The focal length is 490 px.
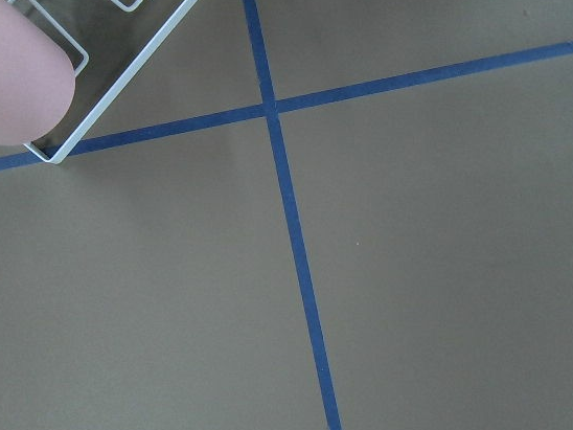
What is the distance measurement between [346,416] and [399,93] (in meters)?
0.25

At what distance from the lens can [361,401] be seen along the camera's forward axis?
0.38 meters

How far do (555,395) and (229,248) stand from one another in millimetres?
278

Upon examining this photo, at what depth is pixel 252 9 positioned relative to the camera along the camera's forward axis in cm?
37.5

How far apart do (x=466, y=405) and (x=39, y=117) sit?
36.7cm

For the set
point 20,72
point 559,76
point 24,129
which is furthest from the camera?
point 559,76

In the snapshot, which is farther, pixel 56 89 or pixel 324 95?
pixel 324 95

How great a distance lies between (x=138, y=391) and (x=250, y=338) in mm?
96

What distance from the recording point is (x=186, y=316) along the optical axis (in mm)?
376

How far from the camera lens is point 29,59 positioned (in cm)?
28.6

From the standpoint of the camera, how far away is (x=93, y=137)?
0.38 m

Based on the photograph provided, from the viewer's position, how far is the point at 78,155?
0.38m

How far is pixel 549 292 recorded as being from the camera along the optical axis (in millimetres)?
374

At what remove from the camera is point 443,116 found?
14.73 inches

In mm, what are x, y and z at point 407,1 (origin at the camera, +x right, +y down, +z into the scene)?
(92, -163, 374)

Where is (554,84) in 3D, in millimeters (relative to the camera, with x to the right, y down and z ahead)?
(206, -100, 373)

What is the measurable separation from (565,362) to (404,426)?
134 mm

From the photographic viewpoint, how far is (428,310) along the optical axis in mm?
374

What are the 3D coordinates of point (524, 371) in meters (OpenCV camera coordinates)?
(0.184, 0.122, 0.374)

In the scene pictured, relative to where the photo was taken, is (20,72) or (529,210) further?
(529,210)

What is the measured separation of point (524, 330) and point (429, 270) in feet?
0.29

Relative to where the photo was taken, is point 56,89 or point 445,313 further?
point 445,313

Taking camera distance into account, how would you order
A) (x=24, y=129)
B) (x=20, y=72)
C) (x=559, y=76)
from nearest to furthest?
1. (x=20, y=72)
2. (x=24, y=129)
3. (x=559, y=76)
